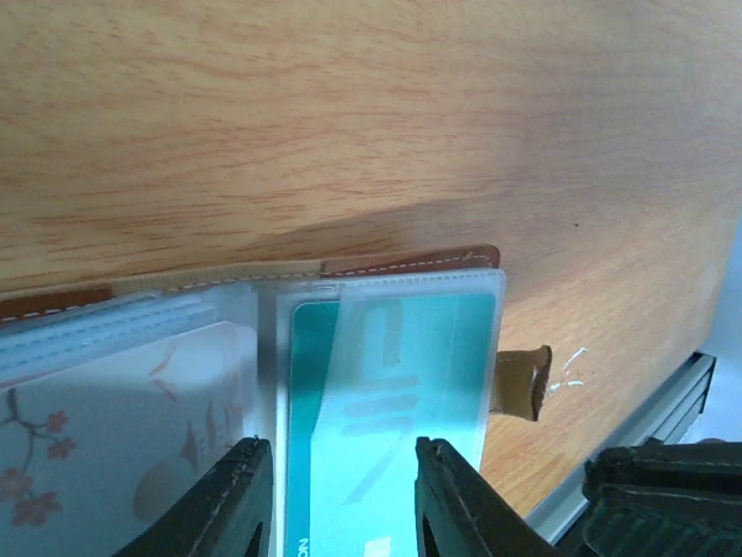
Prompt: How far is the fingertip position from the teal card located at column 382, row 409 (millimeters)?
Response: About 26mm from the teal card located at column 382, row 409.

